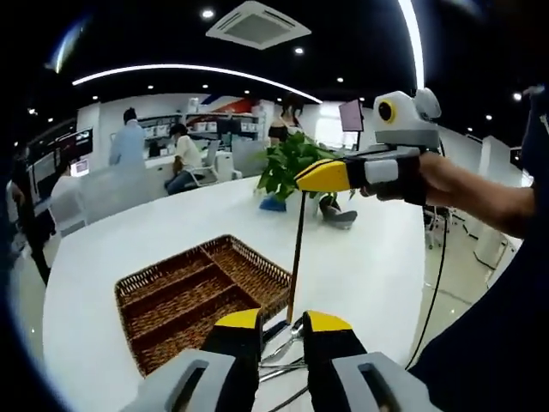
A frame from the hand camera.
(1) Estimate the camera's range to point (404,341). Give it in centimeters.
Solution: 25.2 centimeters
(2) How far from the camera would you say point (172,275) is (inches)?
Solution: 14.7 inches
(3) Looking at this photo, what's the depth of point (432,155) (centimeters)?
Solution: 13.7 centimeters
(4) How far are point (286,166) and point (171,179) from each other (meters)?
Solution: 2.094 meters
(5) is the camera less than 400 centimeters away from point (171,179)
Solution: Yes
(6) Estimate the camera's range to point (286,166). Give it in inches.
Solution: 23.8 inches
